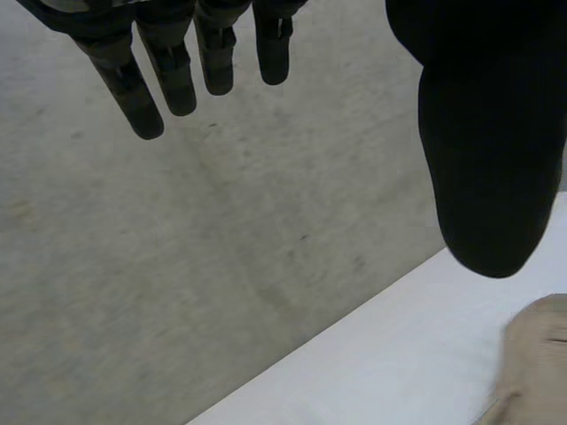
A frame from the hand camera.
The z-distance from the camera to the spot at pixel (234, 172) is 63 cm.
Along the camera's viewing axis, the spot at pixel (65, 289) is 52 cm out.
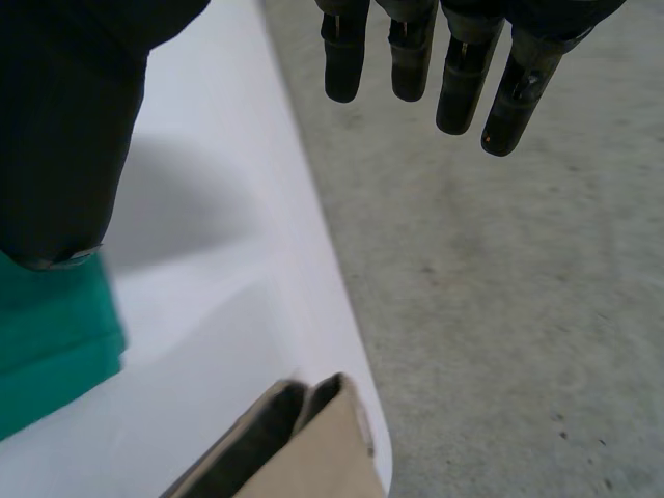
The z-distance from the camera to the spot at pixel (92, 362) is 17 cm.
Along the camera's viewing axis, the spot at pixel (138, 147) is 23 cm out.
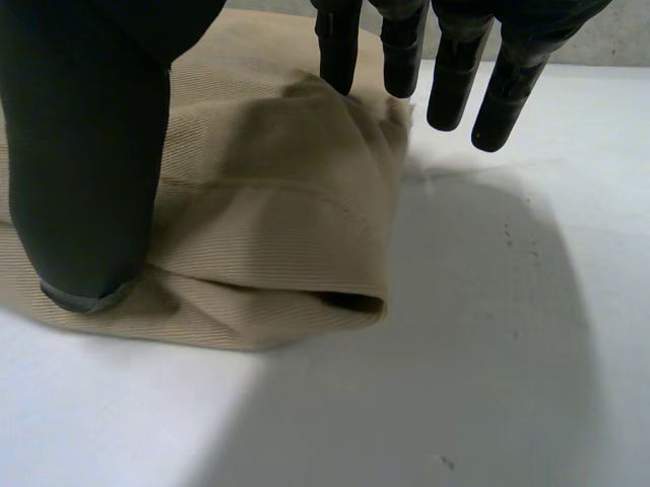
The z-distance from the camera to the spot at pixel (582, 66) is 53 cm.
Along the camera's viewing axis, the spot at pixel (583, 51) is 54 cm out.
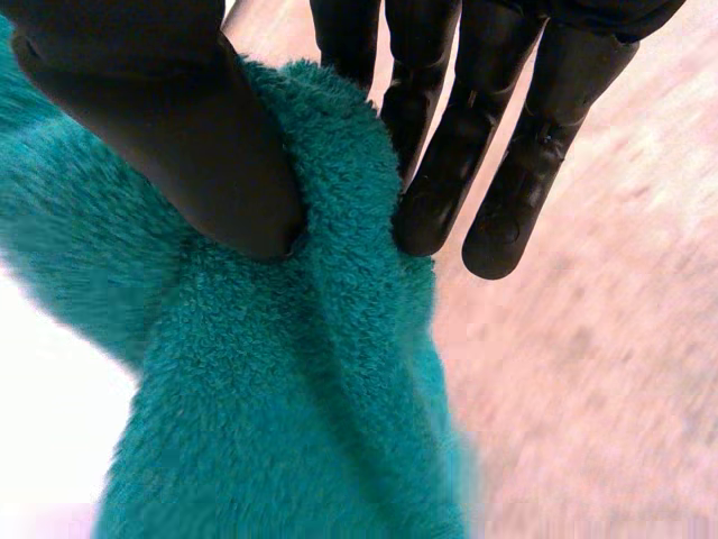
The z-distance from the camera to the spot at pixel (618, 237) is 48 cm.
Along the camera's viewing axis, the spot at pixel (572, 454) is 46 cm out.
